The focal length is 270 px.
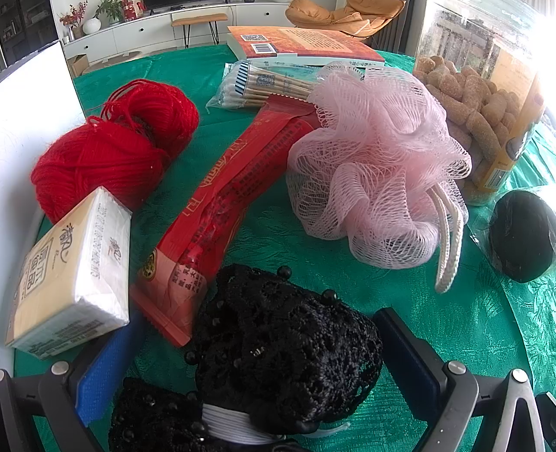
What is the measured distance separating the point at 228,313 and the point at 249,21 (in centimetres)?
279.8

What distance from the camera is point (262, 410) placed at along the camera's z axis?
62mm

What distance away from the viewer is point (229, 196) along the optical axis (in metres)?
0.106

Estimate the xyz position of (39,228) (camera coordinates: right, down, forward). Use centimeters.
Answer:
(-16.6, 0.0, 13.1)

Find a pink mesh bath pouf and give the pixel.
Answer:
(374, 161)

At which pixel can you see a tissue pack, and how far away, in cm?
[71,270], 6.5 cm

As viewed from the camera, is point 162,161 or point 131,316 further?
point 162,161

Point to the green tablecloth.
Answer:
(469, 326)

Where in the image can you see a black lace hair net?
(283, 347)

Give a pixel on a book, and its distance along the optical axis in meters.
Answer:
(305, 43), 0.313 meters

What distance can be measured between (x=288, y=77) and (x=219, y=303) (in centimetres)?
20.1

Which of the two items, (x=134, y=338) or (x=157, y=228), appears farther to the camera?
(x=157, y=228)

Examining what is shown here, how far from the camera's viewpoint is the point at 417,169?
8.6 centimetres

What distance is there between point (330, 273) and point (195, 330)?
0.231ft

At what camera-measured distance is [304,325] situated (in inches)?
2.93

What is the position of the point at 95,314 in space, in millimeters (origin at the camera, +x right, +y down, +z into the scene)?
(-57, 28, 67)

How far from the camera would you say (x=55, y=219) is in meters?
0.094

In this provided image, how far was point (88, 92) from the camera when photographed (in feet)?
0.875

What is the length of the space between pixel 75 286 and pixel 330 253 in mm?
115

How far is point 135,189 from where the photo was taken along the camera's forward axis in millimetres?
116

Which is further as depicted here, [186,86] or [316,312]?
[186,86]

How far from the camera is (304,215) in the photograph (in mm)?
115

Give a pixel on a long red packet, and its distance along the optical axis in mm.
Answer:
(227, 196), 105 mm
